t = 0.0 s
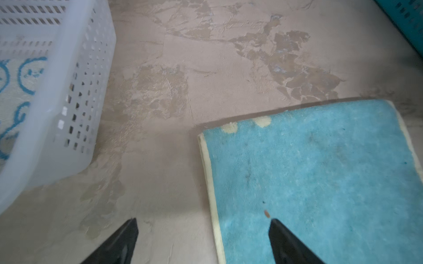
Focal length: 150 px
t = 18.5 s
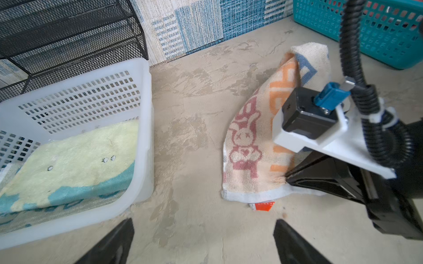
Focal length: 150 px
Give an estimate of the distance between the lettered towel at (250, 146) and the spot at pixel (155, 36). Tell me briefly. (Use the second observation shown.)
Straight line: 39.8 cm.
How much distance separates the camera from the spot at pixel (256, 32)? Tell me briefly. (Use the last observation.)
Roughly 44.9 cm.
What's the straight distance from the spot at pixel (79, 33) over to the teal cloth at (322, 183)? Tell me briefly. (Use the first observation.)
26.8 cm or so.
